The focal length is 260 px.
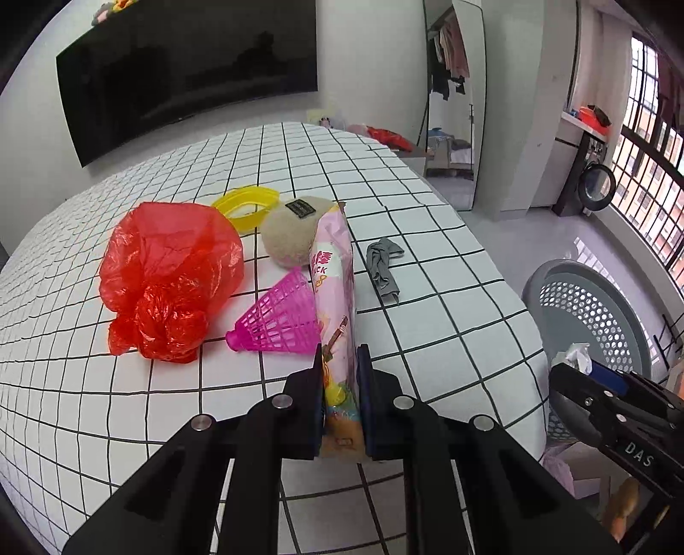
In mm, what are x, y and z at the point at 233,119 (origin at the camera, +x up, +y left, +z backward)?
(856, 563, -1069)

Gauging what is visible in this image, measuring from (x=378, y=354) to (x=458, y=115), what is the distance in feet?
5.196

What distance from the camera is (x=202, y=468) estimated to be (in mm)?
47

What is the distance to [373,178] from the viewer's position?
328 millimetres

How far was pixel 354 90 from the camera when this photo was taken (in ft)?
3.651

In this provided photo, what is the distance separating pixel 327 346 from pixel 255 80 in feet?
4.426

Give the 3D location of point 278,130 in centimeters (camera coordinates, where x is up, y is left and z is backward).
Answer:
(34.4, 14.1, -49.7)

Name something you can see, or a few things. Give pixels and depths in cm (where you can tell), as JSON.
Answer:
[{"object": "basket", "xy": [590, 307]}, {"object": "red plastic bag", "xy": [166, 273], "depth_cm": 15.2}, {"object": "beige plush", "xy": [290, 234], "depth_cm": 19.6}, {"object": "grey cloth strip", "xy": [382, 264], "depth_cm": 21.4}, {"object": "pink shuttlecock", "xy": [278, 320], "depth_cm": 16.2}, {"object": "pink snack wrapper", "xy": [335, 299], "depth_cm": 11.4}]

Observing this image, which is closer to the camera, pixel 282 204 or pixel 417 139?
pixel 282 204

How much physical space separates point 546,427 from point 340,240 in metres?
0.197

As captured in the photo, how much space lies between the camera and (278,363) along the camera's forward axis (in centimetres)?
16.5

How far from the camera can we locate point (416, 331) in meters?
0.180

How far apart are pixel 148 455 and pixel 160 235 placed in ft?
0.500

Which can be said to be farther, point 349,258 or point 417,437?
point 349,258

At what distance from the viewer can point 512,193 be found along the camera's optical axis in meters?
1.356

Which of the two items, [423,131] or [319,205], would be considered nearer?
[319,205]

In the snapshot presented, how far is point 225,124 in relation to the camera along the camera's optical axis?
3.530ft

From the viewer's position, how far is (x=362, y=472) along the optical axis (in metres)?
0.120
